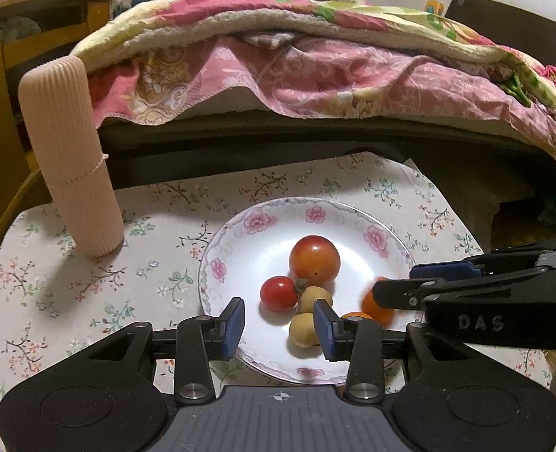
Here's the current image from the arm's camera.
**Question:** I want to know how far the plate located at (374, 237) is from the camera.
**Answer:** The depth is 273 millimeters.

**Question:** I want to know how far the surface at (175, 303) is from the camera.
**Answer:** The depth is 232 millimeters.

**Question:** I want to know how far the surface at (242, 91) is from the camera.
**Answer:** The depth is 267 millimeters.

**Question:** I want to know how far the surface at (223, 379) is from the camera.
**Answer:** The depth is 191 millimeters.

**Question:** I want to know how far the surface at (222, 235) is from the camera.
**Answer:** The depth is 251 millimeters.

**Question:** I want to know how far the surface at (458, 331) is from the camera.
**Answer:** The depth is 97 millimeters.

